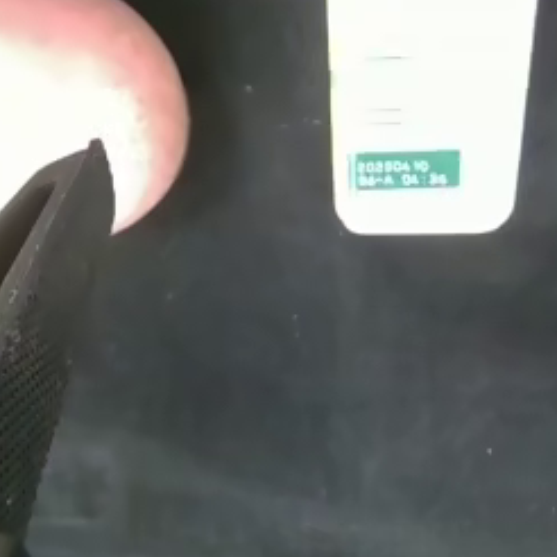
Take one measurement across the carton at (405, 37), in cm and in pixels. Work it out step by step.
Real size ≈ 4.0 cm
Edge pixels: (329, 37), (533, 37)
Size in the image = 533 - 329 = 204 px
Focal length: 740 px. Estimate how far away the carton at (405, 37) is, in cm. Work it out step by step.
Depth = focal length · real size / size in the image = 740 · 4.0 / 204 = 14.5 cm
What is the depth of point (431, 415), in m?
0.243
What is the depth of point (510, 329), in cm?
22.3
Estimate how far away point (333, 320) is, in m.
0.227
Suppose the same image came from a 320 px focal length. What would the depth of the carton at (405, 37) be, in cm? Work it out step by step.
Depth = focal length · real size / size in the image = 320 · 4.0 / 204 = 6.3 cm
